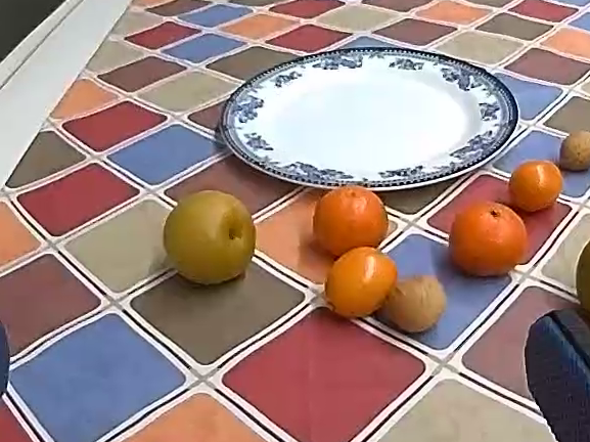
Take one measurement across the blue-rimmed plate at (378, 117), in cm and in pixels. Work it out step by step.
True size: about 21.5 cm
Edges: (222, 118), (517, 118)
Size in the image = 517 - 222 = 295 px
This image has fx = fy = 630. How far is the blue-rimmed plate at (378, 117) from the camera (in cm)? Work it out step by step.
Depth = focal length * true size / size in the image = 630 * 21.5 / 295 = 45.9 cm
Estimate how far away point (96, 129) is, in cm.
50.0
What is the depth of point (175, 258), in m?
0.310
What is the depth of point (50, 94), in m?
0.575
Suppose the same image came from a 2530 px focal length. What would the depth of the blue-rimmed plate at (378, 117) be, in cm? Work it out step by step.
Depth = focal length * true size / size in the image = 2530 * 21.5 / 295 = 184.4 cm
